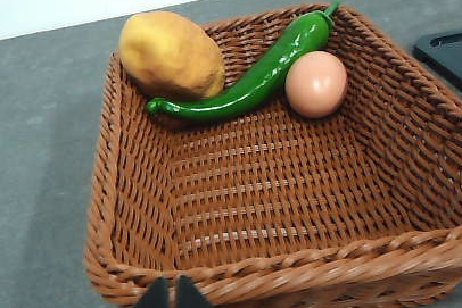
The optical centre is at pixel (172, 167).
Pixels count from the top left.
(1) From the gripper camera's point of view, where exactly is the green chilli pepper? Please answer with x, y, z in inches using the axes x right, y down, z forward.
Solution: (4.0, -4.0, 15.5)
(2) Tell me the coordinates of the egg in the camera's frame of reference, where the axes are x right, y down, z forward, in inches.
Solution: (3.9, -2.3, 14.0)
